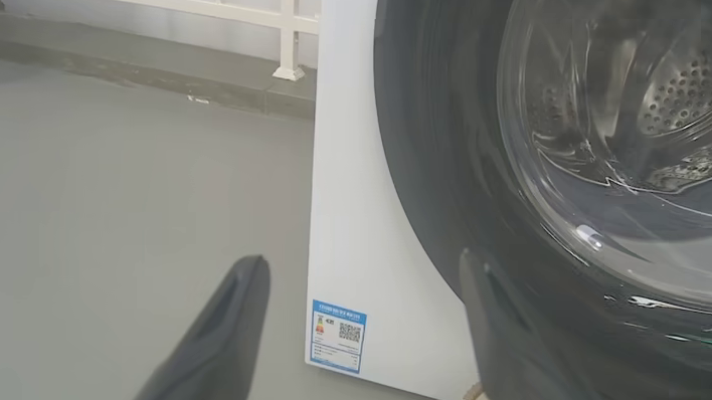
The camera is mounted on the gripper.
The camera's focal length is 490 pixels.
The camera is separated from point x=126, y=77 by 149.8 centimetres.
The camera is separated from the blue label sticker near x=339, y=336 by 59.8 centimetres.
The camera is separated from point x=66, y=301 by 74.3 centimetres.
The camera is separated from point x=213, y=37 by 156.1 centimetres.
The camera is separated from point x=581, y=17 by 40.1 centimetres.
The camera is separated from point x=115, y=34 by 163.0 centimetres.
